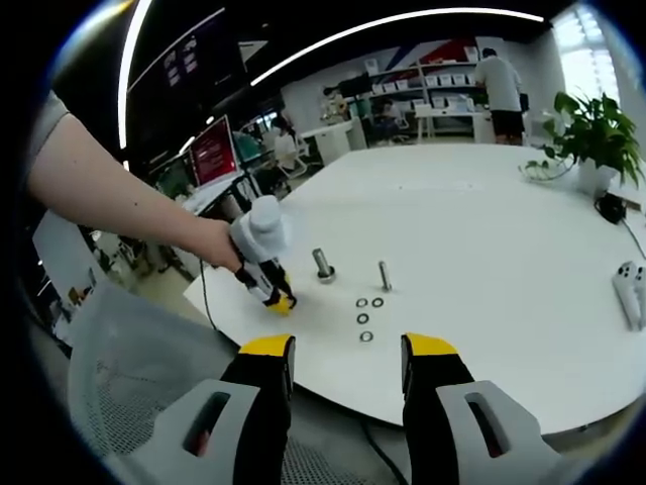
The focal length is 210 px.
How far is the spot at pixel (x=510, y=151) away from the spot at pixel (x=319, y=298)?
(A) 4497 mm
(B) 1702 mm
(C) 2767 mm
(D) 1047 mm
(D) 1047 mm
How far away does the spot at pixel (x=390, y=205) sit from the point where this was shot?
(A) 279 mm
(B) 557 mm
(B) 557 mm
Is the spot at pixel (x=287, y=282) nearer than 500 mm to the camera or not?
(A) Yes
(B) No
(A) Yes
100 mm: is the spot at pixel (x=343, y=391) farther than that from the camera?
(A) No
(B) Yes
(B) Yes
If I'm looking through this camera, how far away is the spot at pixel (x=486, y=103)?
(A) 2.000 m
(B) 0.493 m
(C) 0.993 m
(A) 2.000 m
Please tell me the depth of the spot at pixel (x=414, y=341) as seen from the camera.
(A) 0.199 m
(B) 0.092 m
(B) 0.092 m
